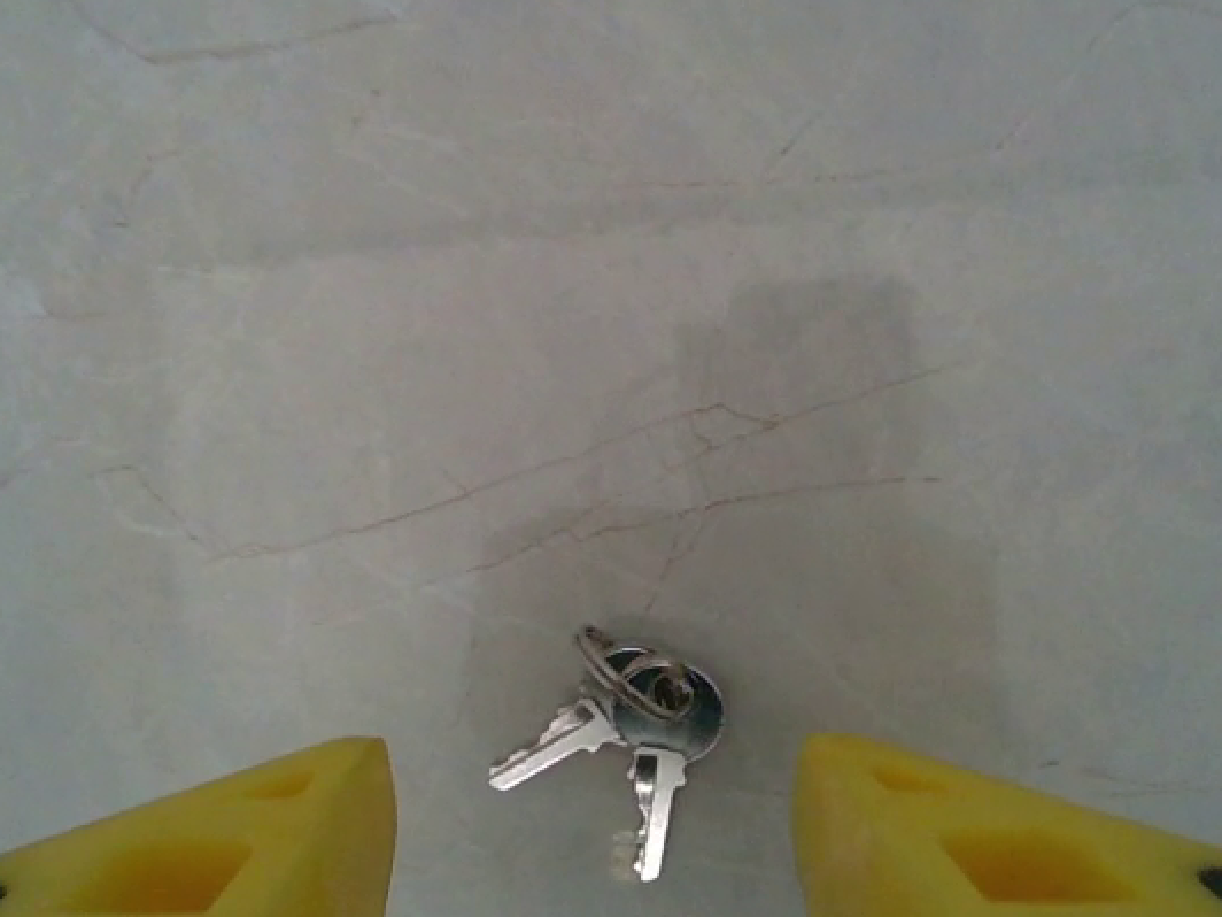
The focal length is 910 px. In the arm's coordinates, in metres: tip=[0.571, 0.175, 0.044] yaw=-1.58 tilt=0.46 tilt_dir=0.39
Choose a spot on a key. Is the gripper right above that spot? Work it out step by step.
Key: pixel (582, 727)
Going straight down, the gripper lands at: (622, 712)
Offset right in the image ≈ -0.006 m
Offset up in the image ≈ -0.003 m
Image right, in the arm's axes = (cos(yaw), sin(yaw)) = (cos(-1.58), sin(-1.58)) = (-0.009, -1.000)
Image up, in the arm's axes = (-sin(yaw), cos(yaw)) = (1.000, -0.009)
Move = offset right × image right + offset up × image up = -0.006 × (-0.009, -1.000) + (-0.003) × (1.000, -0.009) = (-0.003, 0.006) m
Target = tip + move = (0.571, 0.175) + (-0.003, 0.006) = (0.568, 0.181) m
Distance to move = √((-0.003)² + 0.006²) = 0.007 m
Lined up (within 0.02 m)? 0.007 < 0.02, so yes
